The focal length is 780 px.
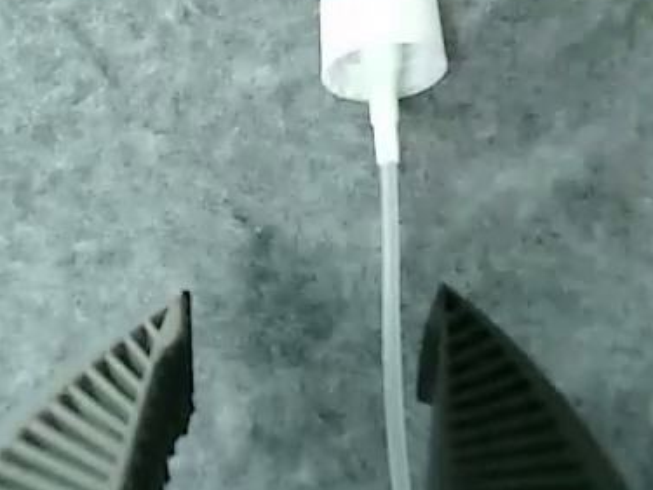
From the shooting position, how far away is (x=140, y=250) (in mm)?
162

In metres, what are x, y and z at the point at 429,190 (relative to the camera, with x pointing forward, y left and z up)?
(0.160, -0.021, 0.011)

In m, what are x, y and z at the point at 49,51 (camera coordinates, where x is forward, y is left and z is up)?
(0.171, 0.061, 0.043)

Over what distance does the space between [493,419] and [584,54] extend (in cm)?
9.0

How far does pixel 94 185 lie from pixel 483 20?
8.9cm

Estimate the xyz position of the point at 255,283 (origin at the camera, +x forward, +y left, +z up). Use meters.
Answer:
(0.159, 0.015, -0.008)

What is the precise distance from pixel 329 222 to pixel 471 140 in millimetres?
33

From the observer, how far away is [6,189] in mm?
166

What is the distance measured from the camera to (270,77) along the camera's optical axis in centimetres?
16.6

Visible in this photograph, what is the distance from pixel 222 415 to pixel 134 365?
0.045 meters

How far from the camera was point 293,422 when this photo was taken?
0.155 metres

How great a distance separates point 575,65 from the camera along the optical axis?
0.162m

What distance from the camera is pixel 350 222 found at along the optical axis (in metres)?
0.160

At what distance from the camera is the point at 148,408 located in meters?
0.105

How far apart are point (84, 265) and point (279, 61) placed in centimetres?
6.0

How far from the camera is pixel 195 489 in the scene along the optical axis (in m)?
0.154

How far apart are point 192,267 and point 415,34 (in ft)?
0.209

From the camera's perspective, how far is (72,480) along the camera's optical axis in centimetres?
9.1
